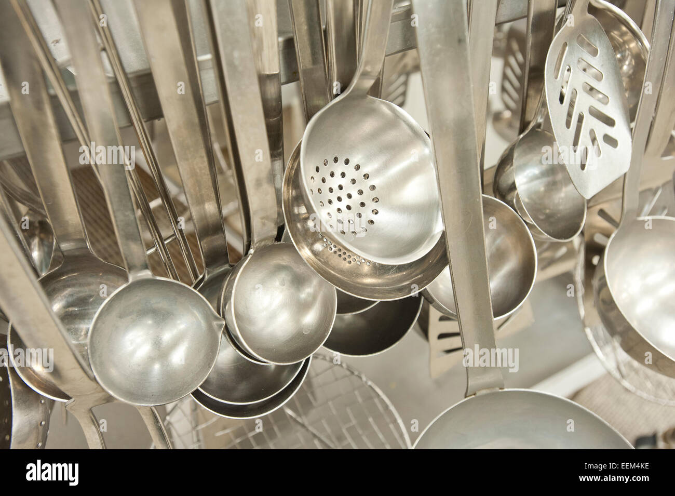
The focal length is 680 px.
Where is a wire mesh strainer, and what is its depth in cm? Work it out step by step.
Location: (301, 417)
Edge pixels: (168, 429), (393, 409)
Size in the image = √((393 - 168)² + (429 - 409)²) = 226 px
Physical size ≈ 19.5 cm
Distance from the camera = focal length · physical size / size in the image = 680 · 19.5 / 226 = 58.7 cm
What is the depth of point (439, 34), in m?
0.34
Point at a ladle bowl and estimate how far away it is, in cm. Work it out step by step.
Location: (519, 424)
Edge pixels: (430, 424), (622, 436)
Size in the image = √((622 - 430)² + (436 - 424)²) = 192 px
Physical size ≈ 12.1 cm
Distance from the camera = focal length · physical size / size in the image = 680 · 12.1 / 192 = 42.9 cm
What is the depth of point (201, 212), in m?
0.42
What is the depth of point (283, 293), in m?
0.43
